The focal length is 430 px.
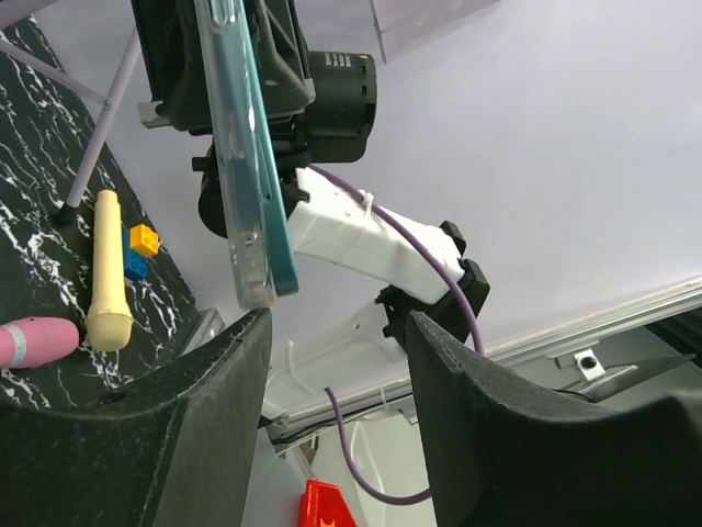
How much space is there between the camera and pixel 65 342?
405mm

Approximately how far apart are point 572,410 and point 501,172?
718 millimetres

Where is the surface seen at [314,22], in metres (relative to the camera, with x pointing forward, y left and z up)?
(0.636, 0.043, 0.365)

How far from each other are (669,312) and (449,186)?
508 millimetres

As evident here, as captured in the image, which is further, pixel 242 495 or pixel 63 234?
pixel 63 234

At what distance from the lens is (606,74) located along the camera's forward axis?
0.655m

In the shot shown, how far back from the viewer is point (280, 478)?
84.5 centimetres

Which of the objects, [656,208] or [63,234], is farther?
[656,208]

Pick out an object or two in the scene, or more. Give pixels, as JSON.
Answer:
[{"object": "clear phone case", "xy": [227, 143]}]

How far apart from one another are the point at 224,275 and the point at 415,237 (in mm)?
502

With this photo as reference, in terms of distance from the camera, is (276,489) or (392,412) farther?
(392,412)

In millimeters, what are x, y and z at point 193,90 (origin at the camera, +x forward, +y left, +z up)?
(156, 55, 65)

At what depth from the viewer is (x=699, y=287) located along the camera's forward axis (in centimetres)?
80.7

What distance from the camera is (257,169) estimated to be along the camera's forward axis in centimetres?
11.4

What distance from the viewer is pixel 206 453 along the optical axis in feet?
0.259

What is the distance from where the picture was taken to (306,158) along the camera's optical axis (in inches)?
12.08

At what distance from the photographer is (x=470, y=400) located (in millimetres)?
76

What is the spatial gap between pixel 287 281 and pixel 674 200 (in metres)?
0.873
